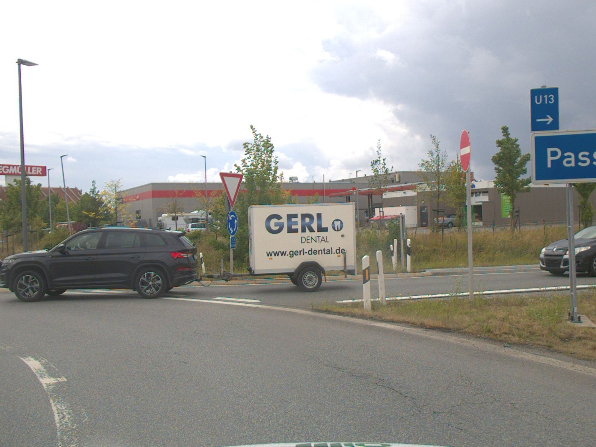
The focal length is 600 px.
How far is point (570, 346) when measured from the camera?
723 cm

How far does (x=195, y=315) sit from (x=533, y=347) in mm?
5843

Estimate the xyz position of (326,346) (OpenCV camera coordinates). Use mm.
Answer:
(359, 1484, 7579)

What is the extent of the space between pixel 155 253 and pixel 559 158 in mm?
9246

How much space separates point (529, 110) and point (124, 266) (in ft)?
31.3

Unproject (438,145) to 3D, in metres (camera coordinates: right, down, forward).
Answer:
(8.38, -4.43, 35.52)

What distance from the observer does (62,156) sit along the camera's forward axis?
5226cm

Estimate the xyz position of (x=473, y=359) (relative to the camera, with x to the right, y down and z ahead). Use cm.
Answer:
(198, 146, 674)

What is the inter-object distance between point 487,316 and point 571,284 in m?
5.21

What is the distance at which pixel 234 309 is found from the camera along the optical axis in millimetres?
11658

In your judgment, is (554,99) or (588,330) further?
(554,99)

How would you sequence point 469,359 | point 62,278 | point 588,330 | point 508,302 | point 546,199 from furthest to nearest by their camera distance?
point 546,199
point 62,278
point 508,302
point 588,330
point 469,359

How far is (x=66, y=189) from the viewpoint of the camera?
52.4m

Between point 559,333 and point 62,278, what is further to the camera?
point 62,278

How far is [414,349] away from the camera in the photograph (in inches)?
286

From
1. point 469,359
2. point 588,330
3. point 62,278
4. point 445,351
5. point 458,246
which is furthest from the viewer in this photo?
point 458,246

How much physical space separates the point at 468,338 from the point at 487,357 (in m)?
1.29

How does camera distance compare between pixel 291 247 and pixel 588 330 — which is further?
pixel 291 247

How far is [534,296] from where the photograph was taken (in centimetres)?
1158

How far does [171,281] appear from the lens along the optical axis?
14.3 metres

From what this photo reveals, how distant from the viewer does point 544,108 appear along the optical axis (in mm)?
9082

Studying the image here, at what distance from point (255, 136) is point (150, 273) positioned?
65.8ft

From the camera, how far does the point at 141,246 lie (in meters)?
14.3
